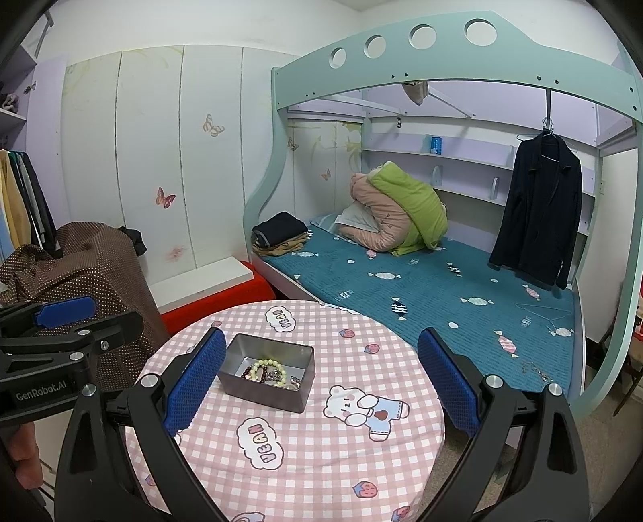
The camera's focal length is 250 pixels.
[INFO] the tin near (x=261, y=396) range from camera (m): 0.34
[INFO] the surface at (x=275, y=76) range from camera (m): 1.30
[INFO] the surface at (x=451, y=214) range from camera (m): 1.67
